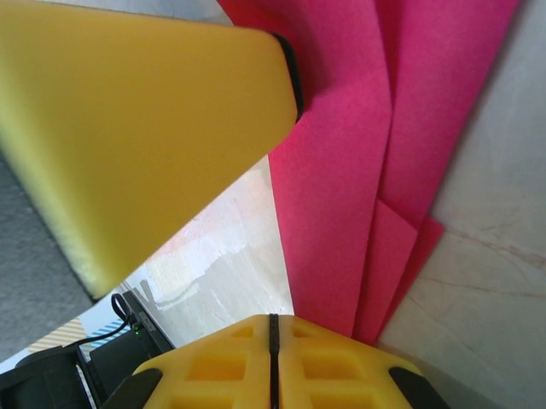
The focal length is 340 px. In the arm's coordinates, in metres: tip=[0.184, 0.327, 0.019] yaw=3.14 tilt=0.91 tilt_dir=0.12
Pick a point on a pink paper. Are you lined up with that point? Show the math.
Pink paper: pixel (327, 165)
Where the gripper would land if lowered vertically: (302, 313)
Gap right in the image ≈ 0.008 m
Gap up in the image ≈ 0.052 m
Image right, in the arm's axes = (cos(yaw), sin(yaw)) = (cos(3.14), sin(3.14)) = (-1.000, 0.002)
Image up, in the arm's axes = (-sin(yaw), cos(yaw)) = (-0.002, -1.000)
Move = gap right · image right + gap up · image up = 0.008 · (-1.000, 0.002) + 0.052 · (-0.002, -1.000) = (-0.008, -0.052) m
New position = tip + move = (0.184, 0.327) + (-0.008, -0.052) = (0.176, 0.275) m
Distance to move = √((-0.008)² + (-0.052)²) = 0.053 m
Lined up (within 0.02 m)? 0.053 ≥ 0.02, so no
